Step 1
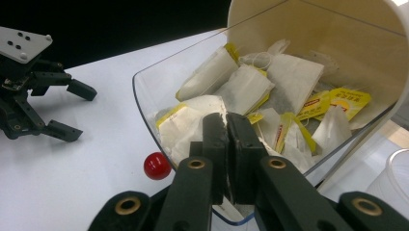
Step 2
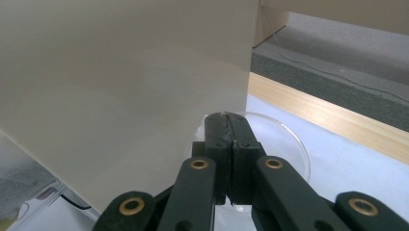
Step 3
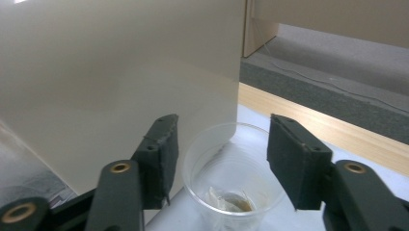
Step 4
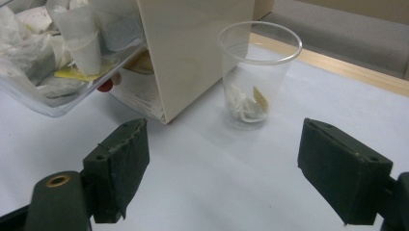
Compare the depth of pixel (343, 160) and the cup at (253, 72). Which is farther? the cup at (253, 72)
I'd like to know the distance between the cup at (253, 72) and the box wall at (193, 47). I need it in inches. approximately 2.5 inches
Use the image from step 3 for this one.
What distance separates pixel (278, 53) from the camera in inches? approximately 70.5 inches
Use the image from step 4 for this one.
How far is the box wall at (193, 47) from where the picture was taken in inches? approximately 7.6 inches
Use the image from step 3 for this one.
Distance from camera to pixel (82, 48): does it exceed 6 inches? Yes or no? no
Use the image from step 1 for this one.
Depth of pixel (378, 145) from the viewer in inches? approximately 11.7 inches
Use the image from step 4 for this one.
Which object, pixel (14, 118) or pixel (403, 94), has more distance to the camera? pixel (403, 94)
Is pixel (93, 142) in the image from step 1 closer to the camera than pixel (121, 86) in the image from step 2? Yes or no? no
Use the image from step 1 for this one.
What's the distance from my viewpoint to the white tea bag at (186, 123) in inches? approximately 5.7 inches
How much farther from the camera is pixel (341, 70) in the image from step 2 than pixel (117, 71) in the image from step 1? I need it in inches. 41.3 inches
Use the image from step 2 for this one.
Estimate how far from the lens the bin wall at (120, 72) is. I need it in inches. approximately 3.6 inches
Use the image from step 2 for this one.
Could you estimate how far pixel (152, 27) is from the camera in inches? approximately 3.7 inches
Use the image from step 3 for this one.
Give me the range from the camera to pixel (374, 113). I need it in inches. approximately 48.7 inches
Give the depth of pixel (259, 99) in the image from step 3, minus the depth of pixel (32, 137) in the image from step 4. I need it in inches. 5.0 inches
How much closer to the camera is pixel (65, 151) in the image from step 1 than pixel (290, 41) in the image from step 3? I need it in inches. 65.2 inches
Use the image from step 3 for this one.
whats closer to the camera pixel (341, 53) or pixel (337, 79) pixel (337, 79)
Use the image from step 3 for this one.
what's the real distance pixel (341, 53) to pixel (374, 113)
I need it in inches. approximately 28.9 inches
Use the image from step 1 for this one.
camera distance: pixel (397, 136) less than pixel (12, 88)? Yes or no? no
